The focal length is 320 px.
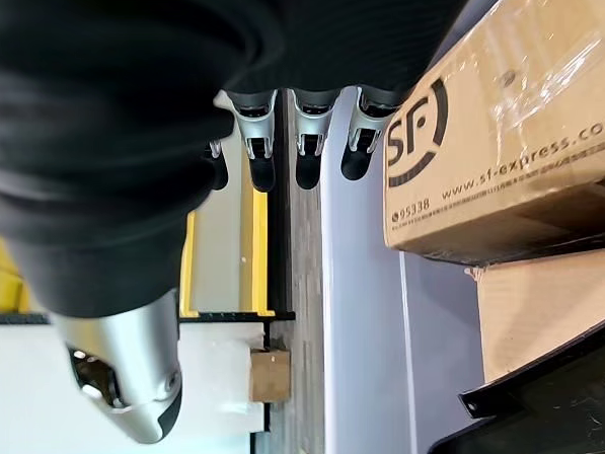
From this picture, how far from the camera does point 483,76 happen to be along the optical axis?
0.227 meters

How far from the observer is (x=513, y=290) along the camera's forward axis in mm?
241

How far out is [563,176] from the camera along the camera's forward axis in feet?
0.580

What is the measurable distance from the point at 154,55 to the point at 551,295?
0.860 ft

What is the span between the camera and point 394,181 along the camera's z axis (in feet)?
0.988

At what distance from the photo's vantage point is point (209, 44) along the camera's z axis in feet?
0.167

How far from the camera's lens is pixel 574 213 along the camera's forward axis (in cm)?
19.7

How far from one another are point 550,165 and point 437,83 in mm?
117

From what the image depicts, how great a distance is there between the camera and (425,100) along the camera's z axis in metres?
0.274

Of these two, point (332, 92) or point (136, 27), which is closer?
point (136, 27)

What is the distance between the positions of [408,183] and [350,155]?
0.489 feet

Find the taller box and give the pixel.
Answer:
(512,145)

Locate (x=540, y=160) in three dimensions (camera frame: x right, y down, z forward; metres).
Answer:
(0.135, -0.037, 0.188)

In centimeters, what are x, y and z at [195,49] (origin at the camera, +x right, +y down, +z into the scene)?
(-1.6, -2.7, 5.0)

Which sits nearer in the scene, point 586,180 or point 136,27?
point 136,27

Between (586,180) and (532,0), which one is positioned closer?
(586,180)

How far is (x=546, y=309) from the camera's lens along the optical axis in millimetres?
219
